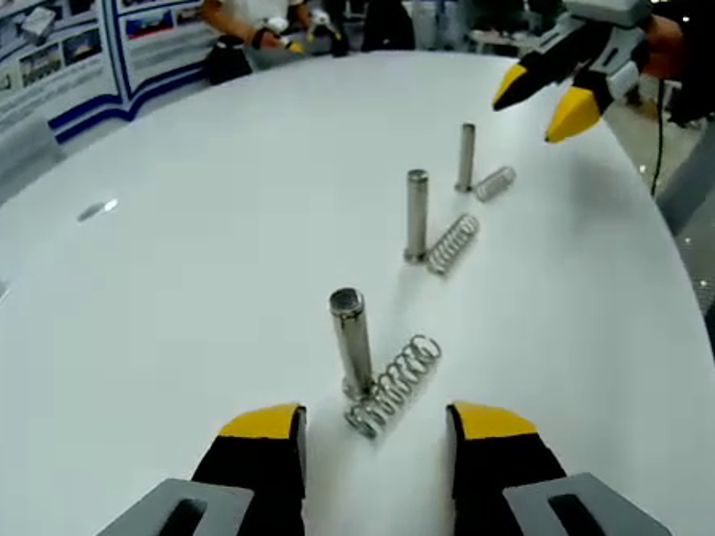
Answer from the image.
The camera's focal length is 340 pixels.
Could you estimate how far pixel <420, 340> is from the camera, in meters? About 0.164 m
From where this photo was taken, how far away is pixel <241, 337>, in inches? About 6.8 in
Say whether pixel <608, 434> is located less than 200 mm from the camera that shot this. Yes
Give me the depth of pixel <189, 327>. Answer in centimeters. About 18.0 cm
